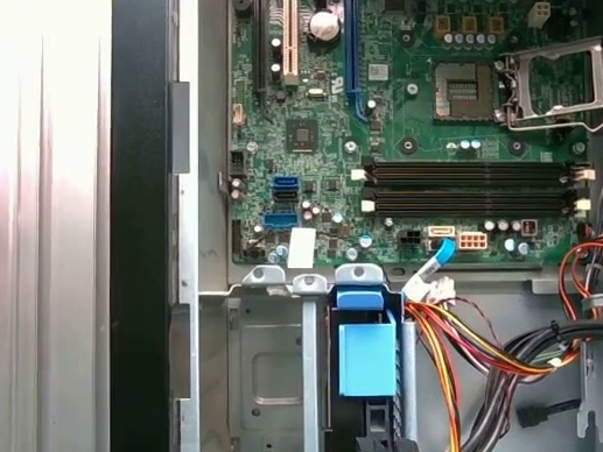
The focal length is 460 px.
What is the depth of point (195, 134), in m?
0.159
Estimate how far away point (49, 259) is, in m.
0.320
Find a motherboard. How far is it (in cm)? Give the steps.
Position in the image: (377, 136)
Opposite edges: (231, 132), (587, 132)
Size in pixels = 587 - 231 = 356 px
Real size ~ 24.4 cm
Distance from the camera = focal length * real size / size in pixels = 460 * 24.4 / 356 = 31.5 cm
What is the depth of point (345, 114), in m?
0.314
